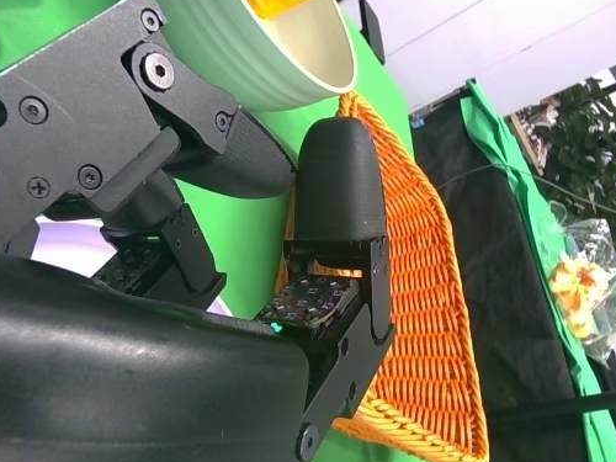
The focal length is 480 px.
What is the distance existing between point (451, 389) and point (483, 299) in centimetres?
59.8

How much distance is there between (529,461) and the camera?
74.7 centimetres

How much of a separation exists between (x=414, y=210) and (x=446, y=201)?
2.079 ft

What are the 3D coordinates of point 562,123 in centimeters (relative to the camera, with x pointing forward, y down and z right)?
(422.6, -96.0, 227.9)

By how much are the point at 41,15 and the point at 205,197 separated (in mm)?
142

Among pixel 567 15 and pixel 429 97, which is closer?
pixel 567 15

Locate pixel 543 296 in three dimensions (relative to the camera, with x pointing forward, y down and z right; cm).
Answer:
(88.8, 12.4, 44.6)

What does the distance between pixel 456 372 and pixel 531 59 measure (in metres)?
2.657

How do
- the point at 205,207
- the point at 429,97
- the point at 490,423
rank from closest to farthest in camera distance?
the point at 205,207 → the point at 490,423 → the point at 429,97

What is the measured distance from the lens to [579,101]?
4493 millimetres

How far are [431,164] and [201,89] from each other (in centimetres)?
112.6

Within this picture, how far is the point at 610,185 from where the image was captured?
167.53 inches

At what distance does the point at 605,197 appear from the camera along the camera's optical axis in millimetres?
4205

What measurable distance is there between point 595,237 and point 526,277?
0.589 ft

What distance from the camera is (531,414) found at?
760 millimetres

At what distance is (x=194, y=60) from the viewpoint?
0.319m

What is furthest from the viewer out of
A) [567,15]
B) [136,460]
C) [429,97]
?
[429,97]

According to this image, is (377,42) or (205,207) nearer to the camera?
(205,207)

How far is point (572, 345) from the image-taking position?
0.855 meters

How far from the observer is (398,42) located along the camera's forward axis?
255.2 centimetres

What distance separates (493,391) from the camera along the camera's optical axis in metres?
0.835

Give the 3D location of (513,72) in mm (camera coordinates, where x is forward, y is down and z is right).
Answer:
(2636, -883, 1140)

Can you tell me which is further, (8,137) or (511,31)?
(511,31)
